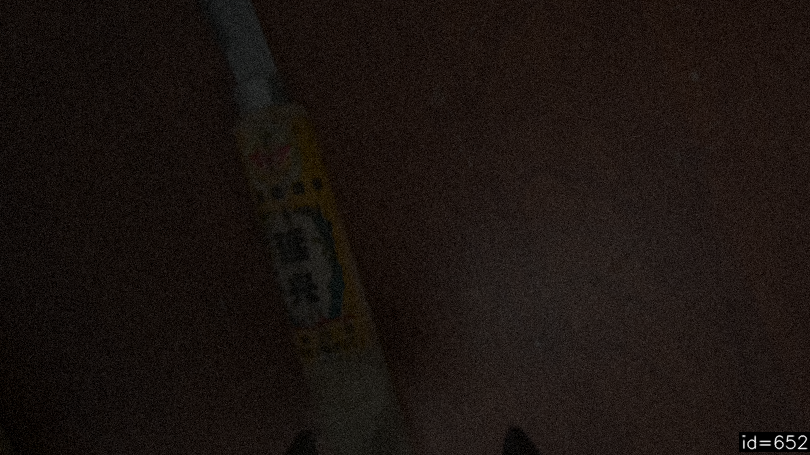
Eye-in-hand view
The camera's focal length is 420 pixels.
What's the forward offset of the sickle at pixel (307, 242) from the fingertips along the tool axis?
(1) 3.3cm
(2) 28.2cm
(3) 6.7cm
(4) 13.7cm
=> 1
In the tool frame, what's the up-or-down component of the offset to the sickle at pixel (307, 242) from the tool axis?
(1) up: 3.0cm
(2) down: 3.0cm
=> 1
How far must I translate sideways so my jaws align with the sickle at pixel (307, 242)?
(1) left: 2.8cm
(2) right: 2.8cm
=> 1
